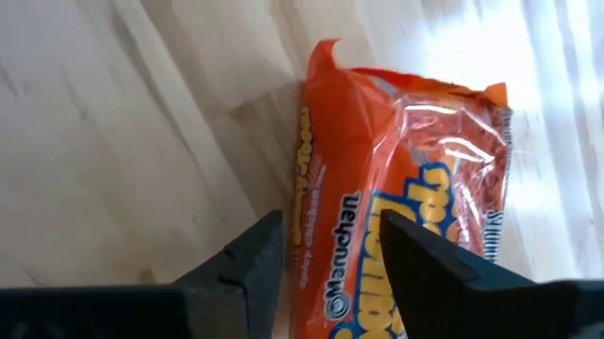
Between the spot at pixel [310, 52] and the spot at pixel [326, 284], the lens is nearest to the spot at pixel [326, 284].
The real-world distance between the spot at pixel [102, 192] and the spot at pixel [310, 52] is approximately 3.9 in.
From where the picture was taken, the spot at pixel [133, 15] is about 4.1 in away.
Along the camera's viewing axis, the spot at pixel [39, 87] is 3.7 in out.
